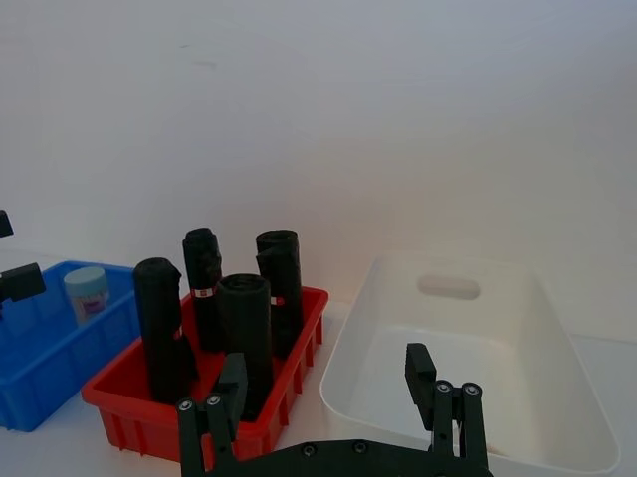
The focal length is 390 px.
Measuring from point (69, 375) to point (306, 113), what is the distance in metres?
0.422

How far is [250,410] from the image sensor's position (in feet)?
1.197

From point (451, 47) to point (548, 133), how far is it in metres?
0.152

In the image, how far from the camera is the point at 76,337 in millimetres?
424

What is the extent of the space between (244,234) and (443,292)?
1.031 ft

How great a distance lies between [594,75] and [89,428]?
0.650m

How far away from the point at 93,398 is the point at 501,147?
507 mm

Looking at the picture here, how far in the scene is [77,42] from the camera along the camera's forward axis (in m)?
0.586

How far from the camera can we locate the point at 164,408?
326 mm

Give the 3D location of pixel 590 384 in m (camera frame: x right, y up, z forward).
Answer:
(0.201, -0.107, 0.285)

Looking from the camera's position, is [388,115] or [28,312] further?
[28,312]

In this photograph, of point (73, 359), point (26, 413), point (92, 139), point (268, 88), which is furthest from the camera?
point (92, 139)

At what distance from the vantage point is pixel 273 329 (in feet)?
1.523

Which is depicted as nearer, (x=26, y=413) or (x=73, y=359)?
(x=26, y=413)

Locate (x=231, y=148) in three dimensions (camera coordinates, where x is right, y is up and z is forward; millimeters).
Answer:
(-127, 134, 580)

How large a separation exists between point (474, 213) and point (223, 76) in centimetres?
38.9

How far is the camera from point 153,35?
55.0 cm

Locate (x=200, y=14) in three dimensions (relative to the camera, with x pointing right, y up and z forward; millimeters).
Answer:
(-157, 303, 522)

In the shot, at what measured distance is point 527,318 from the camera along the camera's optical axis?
452 mm

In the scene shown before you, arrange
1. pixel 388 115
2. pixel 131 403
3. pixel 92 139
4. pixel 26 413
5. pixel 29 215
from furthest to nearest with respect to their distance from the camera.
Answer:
1. pixel 29 215
2. pixel 92 139
3. pixel 388 115
4. pixel 26 413
5. pixel 131 403

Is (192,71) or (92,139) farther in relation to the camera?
(92,139)

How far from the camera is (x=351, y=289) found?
2.000 feet

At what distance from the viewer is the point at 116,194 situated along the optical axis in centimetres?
67.0
